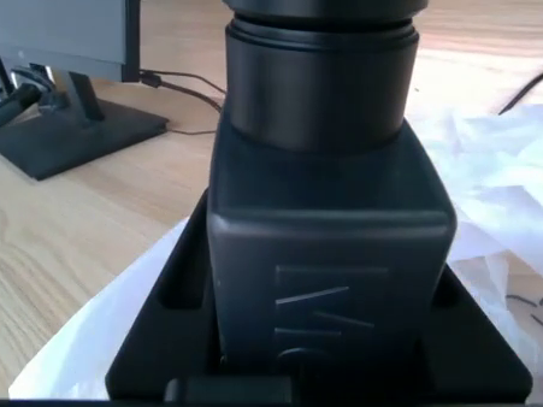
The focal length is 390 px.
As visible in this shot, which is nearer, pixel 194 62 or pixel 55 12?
pixel 55 12

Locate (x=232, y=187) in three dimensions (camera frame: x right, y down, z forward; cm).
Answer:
(-0.6, -0.3, 6.3)

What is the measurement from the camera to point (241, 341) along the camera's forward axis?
72 mm

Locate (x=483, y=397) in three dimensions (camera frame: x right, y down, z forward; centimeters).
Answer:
(3.6, 3.3, 6.6)

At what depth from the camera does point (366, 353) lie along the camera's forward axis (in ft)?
0.244

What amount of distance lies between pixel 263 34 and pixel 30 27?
0.508 meters

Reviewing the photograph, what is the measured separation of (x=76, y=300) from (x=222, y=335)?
0.238m

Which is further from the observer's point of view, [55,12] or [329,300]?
[55,12]

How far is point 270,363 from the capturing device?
0.076 m

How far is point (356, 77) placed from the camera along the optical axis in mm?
62

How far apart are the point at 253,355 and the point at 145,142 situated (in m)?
0.464

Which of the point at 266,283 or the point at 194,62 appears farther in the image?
the point at 194,62

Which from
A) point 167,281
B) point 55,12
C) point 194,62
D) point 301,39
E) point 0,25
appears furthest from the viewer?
point 194,62

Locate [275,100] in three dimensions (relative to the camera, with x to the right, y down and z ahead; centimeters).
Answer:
(0.1, -1.7, 6.6)

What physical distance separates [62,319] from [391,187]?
0.856ft

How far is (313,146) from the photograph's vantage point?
6.8 centimetres

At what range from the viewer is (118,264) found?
0.299m

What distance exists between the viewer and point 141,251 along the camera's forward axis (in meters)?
0.312

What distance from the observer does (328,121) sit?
6.6 cm

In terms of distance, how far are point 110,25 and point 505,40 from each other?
1.189 feet

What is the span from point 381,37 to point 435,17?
40.5 cm

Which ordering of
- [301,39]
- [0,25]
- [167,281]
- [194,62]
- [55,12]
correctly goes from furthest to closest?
[194,62], [0,25], [55,12], [167,281], [301,39]

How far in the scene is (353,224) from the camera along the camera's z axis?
59mm
